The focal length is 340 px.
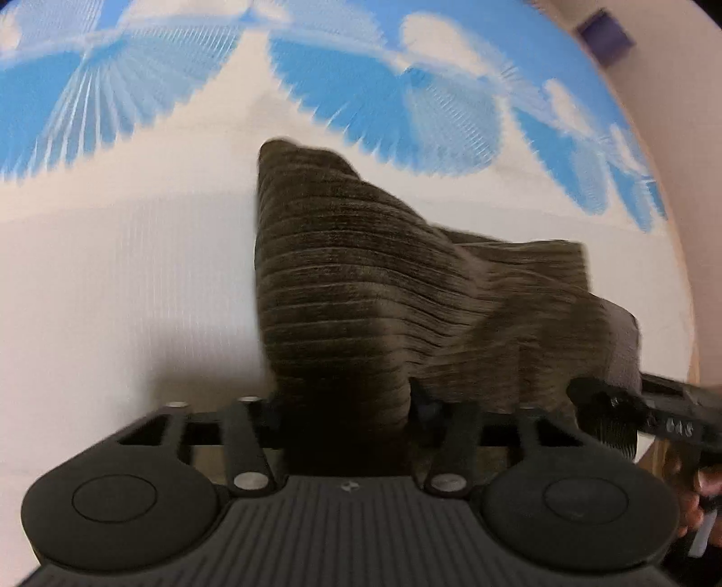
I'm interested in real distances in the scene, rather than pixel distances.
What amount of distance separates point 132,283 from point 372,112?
21.4 cm

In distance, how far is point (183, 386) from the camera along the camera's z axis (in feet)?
0.501

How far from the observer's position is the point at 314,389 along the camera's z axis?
11.1 cm

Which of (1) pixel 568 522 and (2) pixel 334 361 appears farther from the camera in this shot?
(2) pixel 334 361

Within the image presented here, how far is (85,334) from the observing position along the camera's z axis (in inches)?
5.32

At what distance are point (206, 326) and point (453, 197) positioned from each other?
0.670ft

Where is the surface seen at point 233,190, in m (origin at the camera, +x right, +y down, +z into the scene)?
(-0.071, -0.066, 0.184)

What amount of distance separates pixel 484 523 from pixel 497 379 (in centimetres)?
13.7

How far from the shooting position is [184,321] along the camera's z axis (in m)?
0.160

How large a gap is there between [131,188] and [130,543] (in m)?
0.187

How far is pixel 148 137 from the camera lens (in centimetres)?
16.7

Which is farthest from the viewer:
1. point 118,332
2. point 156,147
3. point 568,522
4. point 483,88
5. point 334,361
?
point 483,88

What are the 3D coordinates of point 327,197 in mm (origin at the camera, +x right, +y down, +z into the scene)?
(-10, -41, 128)

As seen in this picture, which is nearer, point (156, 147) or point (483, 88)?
point (156, 147)

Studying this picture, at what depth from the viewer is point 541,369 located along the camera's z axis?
179mm

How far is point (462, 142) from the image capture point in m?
0.276

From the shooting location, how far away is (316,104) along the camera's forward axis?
0.220m

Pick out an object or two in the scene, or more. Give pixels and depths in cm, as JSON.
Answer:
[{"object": "blue-and-cream patterned cloth", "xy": [113, 270], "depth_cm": 14.8}]
